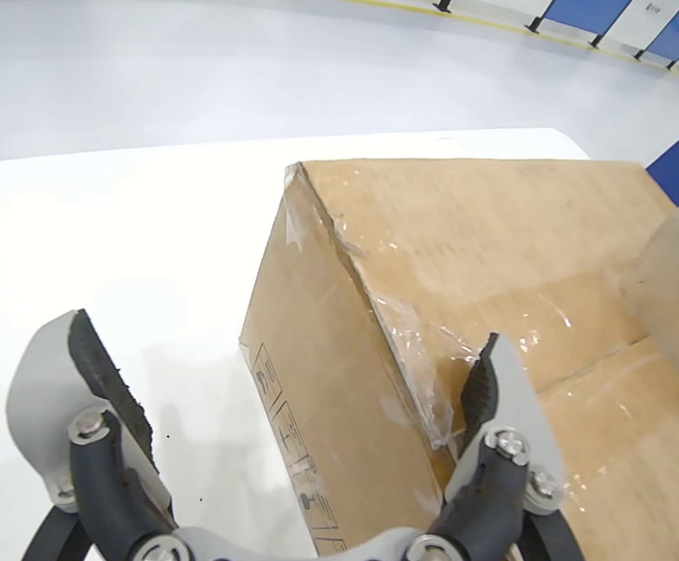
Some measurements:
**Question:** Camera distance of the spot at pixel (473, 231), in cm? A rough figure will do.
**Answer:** 18 cm

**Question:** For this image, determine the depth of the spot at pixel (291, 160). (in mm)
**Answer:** 419 mm

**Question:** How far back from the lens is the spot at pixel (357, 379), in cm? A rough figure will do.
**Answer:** 14 cm

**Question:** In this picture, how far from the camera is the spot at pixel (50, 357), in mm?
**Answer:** 76 mm

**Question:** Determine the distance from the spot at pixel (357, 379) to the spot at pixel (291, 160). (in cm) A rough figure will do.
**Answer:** 33 cm

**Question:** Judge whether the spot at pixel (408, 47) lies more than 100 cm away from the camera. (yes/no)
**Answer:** yes

